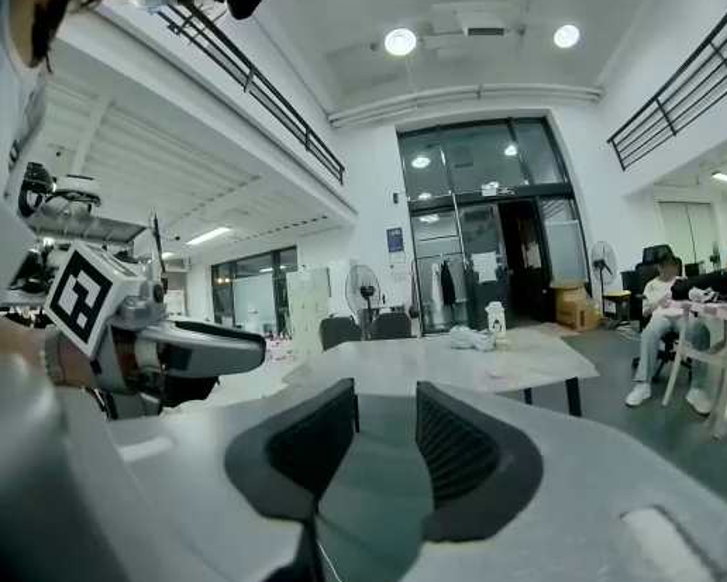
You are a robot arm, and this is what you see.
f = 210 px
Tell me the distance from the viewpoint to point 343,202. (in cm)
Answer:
I'd estimate 340.7 cm.
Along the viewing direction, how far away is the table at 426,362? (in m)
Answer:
It's 0.811 m away.
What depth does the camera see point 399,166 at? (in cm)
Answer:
It's about 366.5 cm away.
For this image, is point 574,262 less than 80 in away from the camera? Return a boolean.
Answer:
false
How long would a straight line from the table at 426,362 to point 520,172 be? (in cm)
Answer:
I get 457.1 cm.
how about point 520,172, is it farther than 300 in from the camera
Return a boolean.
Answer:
false
